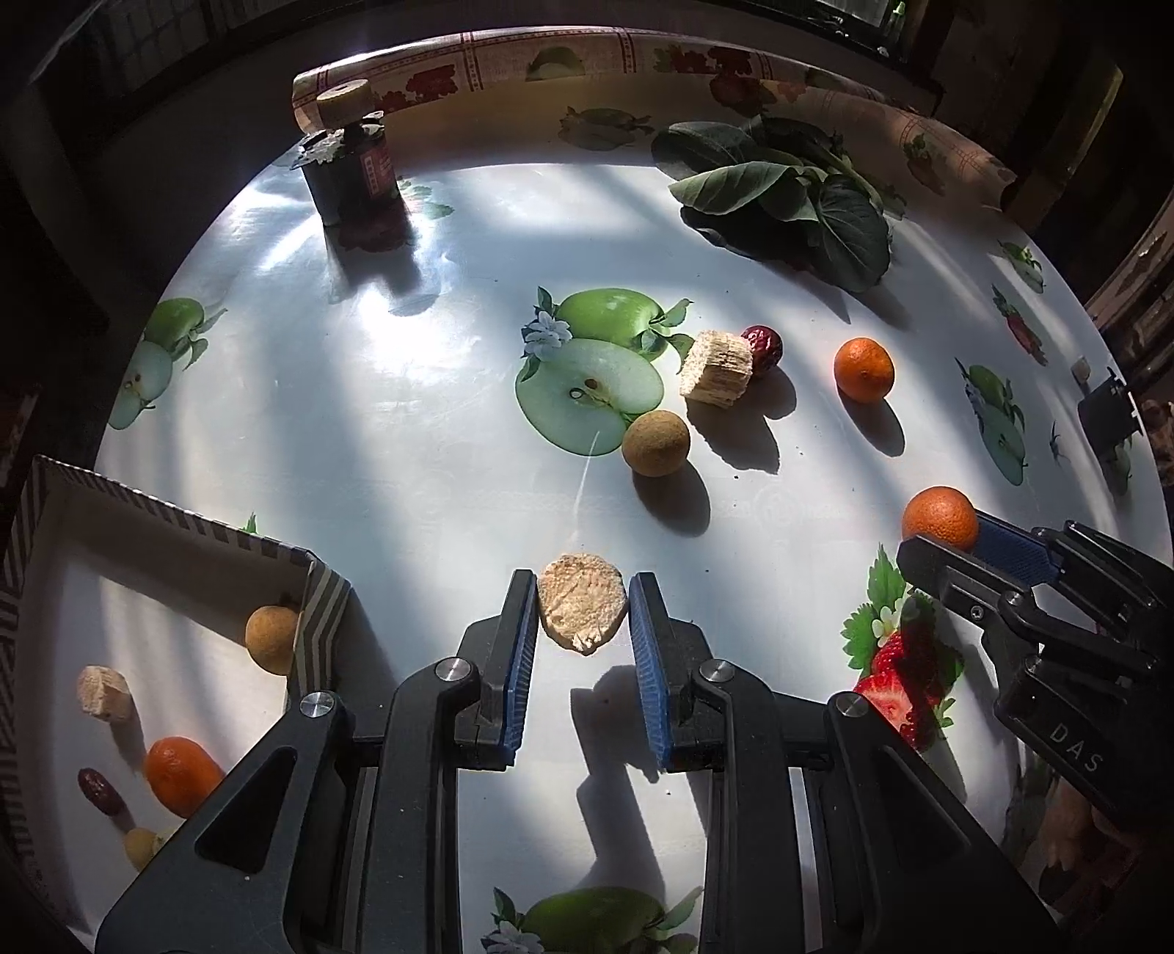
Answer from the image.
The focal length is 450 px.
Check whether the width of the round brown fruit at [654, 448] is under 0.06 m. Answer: Yes.
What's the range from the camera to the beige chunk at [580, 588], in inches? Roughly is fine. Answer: Around 5 in.
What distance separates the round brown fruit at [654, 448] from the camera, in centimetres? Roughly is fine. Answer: Around 15 cm.
